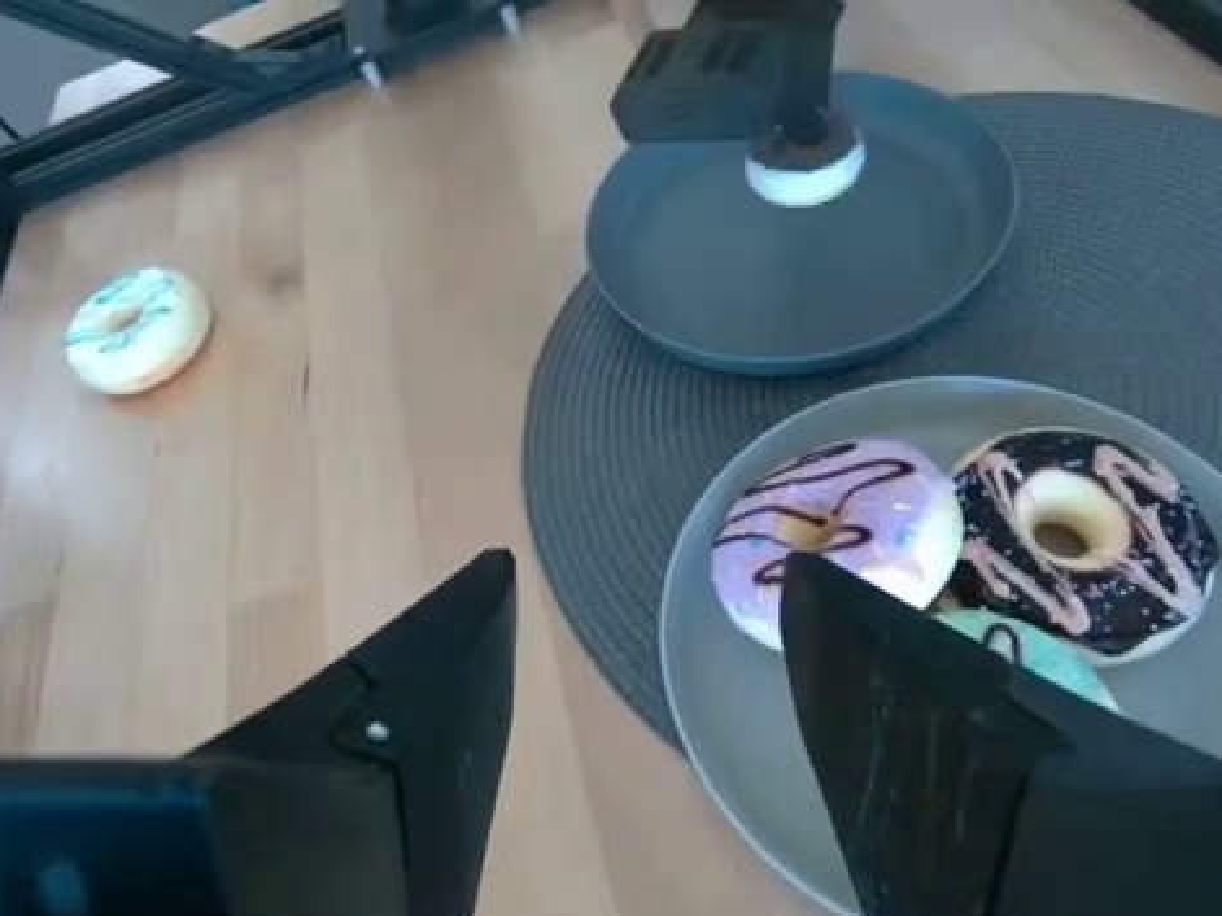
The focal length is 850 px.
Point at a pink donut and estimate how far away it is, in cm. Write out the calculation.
Location: (839, 530)
Edge pixels: (708, 572), (959, 504)
Span in the image = √((959 - 708)² + (572 - 504)²) = 260 px
True span ≈ 8.3 cm
Distance from the camera = focal length × true span / span in the image = 850 × 8.3 / 260 = 27.1 cm
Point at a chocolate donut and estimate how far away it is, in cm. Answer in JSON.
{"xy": [1085, 530], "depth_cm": 27.2}
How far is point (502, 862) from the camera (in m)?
0.289
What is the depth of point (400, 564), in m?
0.371
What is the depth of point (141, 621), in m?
0.393
